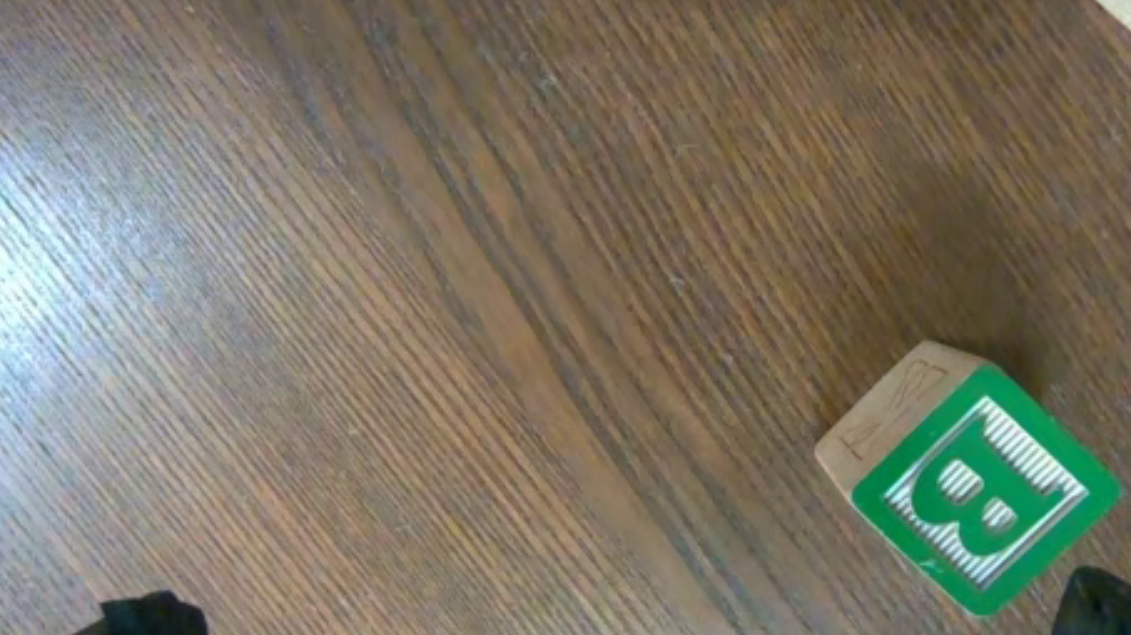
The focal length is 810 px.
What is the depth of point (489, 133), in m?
0.15
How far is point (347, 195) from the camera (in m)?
0.16
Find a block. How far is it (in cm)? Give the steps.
Position in the image: (947, 456)
Endpoints: (875, 384), (1050, 559)
Size in the image = √((1050 − 875)² + (559 − 384)²) = 247 px
Actual size ≈ 4.0 cm
Depth = focal length × actual size / size in the image = 810 × 4.0 / 247 = 13.1 cm
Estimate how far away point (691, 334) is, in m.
0.16
